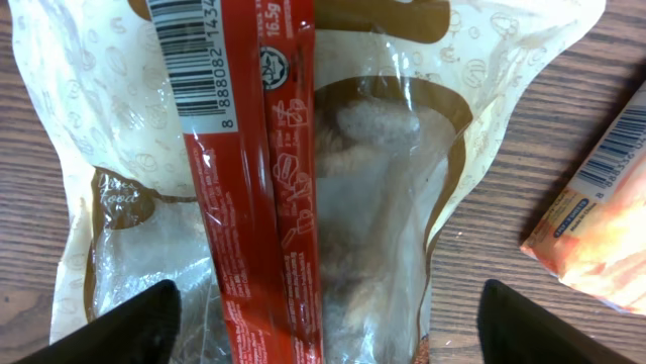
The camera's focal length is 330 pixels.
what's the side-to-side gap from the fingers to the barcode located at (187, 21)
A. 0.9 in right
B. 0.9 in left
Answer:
B
